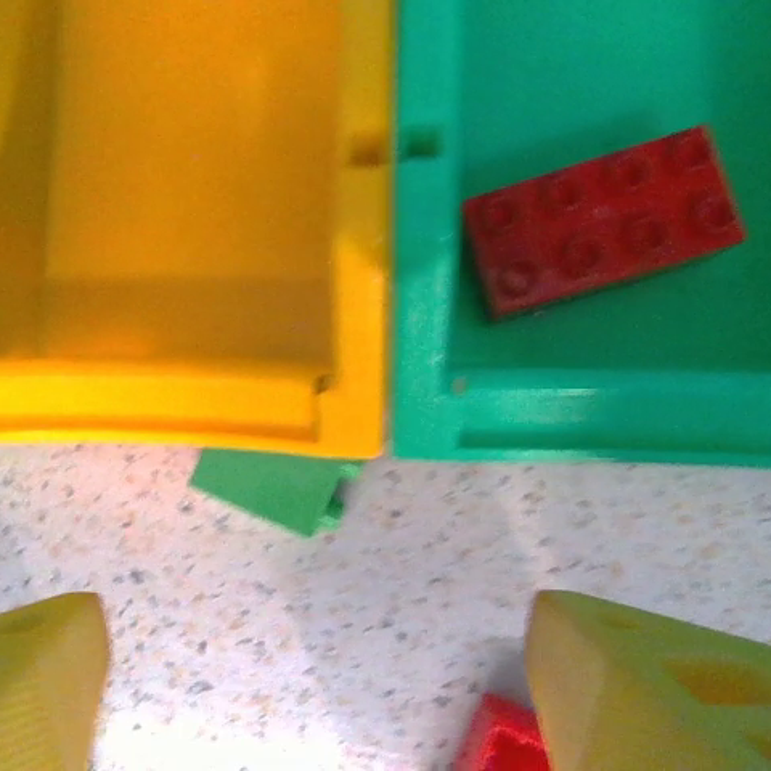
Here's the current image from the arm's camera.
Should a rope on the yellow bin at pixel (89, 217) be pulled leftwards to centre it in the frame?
No.
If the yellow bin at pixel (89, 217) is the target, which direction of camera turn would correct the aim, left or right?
Left.
